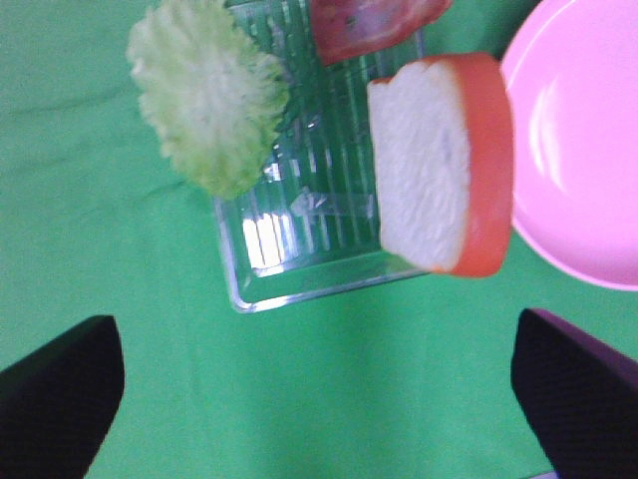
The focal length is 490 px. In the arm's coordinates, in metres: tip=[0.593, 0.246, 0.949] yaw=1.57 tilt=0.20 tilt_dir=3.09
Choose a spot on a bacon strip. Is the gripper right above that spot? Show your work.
Bacon strip: at (349, 27)
Where the gripper would land: (308, 212)
Gap right in the picture ~ 0.024 m
Gap up in the picture ~ 0.118 m
Picture right, in the arm's axes = (cos(yaw), sin(yaw)) = (cos(1.57), sin(1.57)) = (0.001, 1.000)
Picture up, in the arm's axes = (-sin(yaw), cos(yaw)) = (-1.000, 0.001)
Move = gap right * picture right + gap up * picture up = 0.024 * (0.001, 1.000) + 0.118 * (-1.000, 0.001) = (-0.118, 0.024) m
Goal = tip + move = (0.593, 0.246) + (-0.118, 0.024) = (0.475, 0.270) m
Length of the move = sqrt((-0.118)**2 + 0.024**2) = 0.120 m
Lined up (within 0.02 m)? 0.120 >= 0.02, so no
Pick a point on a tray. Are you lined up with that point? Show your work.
Tray: at (300, 237)
Where the gripper would land: (308, 212)
Gap right in the picture ~ -0.005 m
Gap up in the picture ~ -0.017 m
Picture right, in the arm's axes = (cos(yaw), sin(yaw)) = (cos(1.57), sin(1.57)) = (0.001, 1.000)
Picture up, in the arm's axes = (-sin(yaw), cos(yaw)) = (-1.000, 0.001)
Move = gap right * picture right + gap up * picture up = -0.005 * (0.001, 1.000) + (-0.017) * (-1.000, 0.001) = (0.017, -0.005) m
Goal = tip + move = (0.593, 0.246) + (0.017, -0.005) = (0.610, 0.241) m
Length of the move = sqrt(0.017**2 + (-0.005)**2) = 0.018 m
Lined up (within 0.02 m)? 0.018 < 0.02, so yes
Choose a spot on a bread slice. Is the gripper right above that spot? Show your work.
Bread slice: at (440, 115)
Where the gripper would land: (308, 212)
Gap right in the picture ~ 0.053 m
Gap up in the picture ~ 0.060 m
Picture right, in the arm's axes = (cos(yaw), sin(yaw)) = (cos(1.57), sin(1.57)) = (0.001, 1.000)
Picture up, in the arm's axes = (-sin(yaw), cos(yaw)) = (-1.000, 0.001)
Move = gap right * picture right + gap up * picture up = 0.053 * (0.001, 1.000) + 0.060 * (-1.000, 0.001) = (-0.060, 0.053) m
Goal = tip + move = (0.593, 0.246) + (-0.060, 0.053) = (0.533, 0.299) m
Length of the move = sqrt((-0.060)**2 + 0.053**2) = 0.080 m
Lined up (within 0.02 m)? 0.080 >= 0.02, so no
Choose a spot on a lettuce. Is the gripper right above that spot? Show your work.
Lettuce: at (213, 99)
Where the gripper would land: (308, 212)
Gap right in the picture ~ -0.057 m
Gap up in the picture ~ 0.070 m
Picture right, in the arm's axes = (cos(yaw), sin(yaw)) = (cos(1.57), sin(1.57)) = (0.001, 1.000)
Picture up, in the arm's axes = (-sin(yaw), cos(yaw)) = (-1.000, 0.001)
Move = gap right * picture right + gap up * picture up = -0.057 * (0.001, 1.000) + 0.070 * (-1.000, 0.001) = (-0.070, -0.057) m
Goal = tip + move = (0.593, 0.246) + (-0.070, -0.057) = (0.523, 0.189) m
Length of the move = sqrt((-0.070)**2 + (-0.057)**2) = 0.090 m
Lined up (within 0.02 m)? 0.090 >= 0.02, so no
